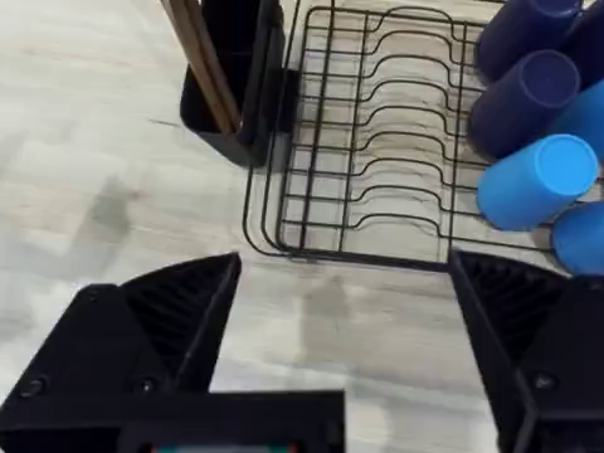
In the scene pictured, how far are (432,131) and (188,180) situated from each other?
268 millimetres

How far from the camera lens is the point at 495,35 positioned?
1.427 feet

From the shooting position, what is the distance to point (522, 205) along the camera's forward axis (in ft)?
1.288

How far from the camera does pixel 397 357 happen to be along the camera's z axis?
18.00 inches

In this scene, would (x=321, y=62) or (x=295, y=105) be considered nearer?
(x=295, y=105)

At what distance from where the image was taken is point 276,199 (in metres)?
0.489

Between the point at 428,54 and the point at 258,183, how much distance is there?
239 mm

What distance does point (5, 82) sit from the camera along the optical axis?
53.1cm

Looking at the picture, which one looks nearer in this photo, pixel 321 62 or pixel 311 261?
pixel 311 261

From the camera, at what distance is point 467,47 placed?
0.506 metres

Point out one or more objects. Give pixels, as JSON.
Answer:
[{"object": "black wire rack", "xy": [357, 151]}]

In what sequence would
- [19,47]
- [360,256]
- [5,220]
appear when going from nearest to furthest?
1. [360,256]
2. [5,220]
3. [19,47]

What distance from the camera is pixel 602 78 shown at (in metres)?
0.424

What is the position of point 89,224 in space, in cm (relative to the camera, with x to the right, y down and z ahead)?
(-22.0, -0.2, 49.9)

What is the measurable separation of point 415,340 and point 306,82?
0.300 metres

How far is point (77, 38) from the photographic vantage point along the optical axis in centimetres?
53.6

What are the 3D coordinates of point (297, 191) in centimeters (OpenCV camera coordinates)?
(-0.4, -3.7, 48.8)

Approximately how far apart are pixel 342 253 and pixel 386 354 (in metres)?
0.110
